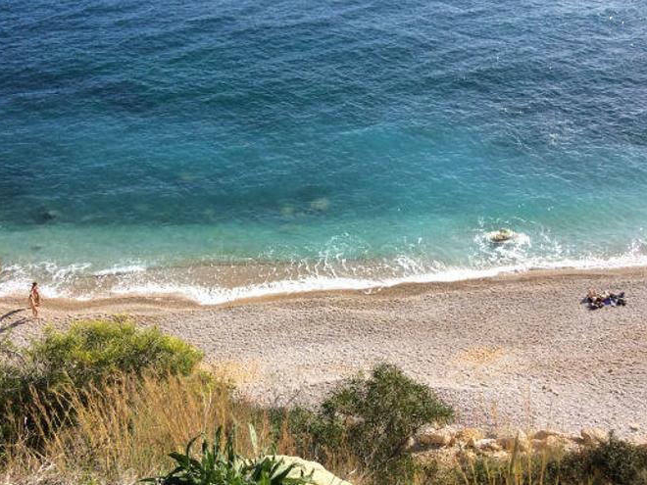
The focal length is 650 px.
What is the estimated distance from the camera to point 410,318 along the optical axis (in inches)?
1296

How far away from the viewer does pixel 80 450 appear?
11.0 metres

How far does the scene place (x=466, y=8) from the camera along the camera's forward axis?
63.7 m

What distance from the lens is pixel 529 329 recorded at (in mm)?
32048

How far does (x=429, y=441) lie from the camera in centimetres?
2201

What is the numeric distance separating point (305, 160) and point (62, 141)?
18.1 meters

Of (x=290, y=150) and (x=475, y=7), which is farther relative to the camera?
(x=475, y=7)

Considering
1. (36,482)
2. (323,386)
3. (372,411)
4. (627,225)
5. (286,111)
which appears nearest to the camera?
(36,482)

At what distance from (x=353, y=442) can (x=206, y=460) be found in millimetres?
10845

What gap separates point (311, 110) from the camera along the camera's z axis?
49588 mm

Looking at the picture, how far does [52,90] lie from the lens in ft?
173

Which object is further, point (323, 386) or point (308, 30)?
point (308, 30)

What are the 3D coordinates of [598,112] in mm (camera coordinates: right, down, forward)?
(20804, -9866, 49098)

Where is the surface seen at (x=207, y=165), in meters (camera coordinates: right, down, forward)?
(-8.08, -5.38, 44.91)

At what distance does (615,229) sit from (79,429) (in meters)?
35.2

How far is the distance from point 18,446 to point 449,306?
25701mm

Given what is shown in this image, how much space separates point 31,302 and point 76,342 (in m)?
15.1

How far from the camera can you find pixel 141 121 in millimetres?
49052

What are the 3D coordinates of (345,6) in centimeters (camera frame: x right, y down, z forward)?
(218, -2345, 6421)

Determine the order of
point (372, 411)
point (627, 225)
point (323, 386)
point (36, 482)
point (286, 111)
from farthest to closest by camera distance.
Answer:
point (286, 111), point (627, 225), point (323, 386), point (372, 411), point (36, 482)

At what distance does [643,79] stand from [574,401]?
35.9 metres

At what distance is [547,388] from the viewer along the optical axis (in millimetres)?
27887

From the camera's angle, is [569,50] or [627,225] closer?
[627,225]
